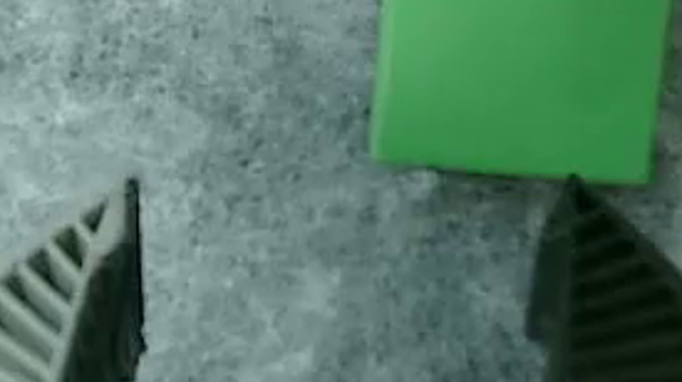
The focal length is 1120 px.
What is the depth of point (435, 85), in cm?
12.7
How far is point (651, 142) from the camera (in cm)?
12.6
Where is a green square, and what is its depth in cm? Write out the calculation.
Location: (524, 31)
Edge pixels: (383, 22), (663, 47)
Apparent size = sqrt((663 - 383)^2 + (47 - 22)^2) = 281 px
True size ≈ 3.1 cm
Depth = focal length * true size / apparent size = 1120 * 3.1 / 281 = 12.4 cm
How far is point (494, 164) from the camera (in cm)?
12.7
